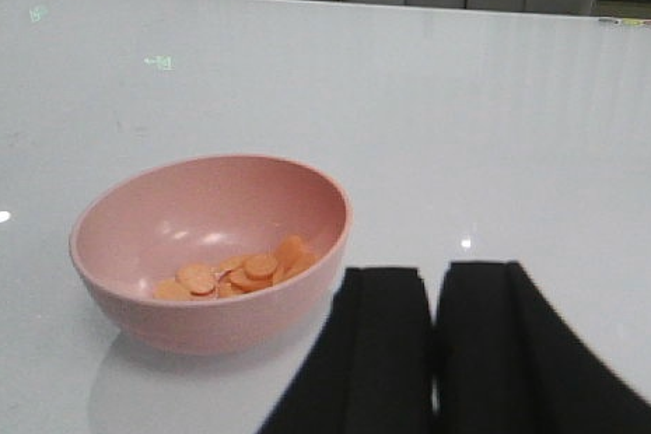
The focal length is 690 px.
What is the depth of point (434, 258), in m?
0.425
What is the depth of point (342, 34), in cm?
80.0
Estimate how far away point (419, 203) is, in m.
0.480
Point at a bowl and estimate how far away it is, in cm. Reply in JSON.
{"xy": [214, 207], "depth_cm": 41.1}
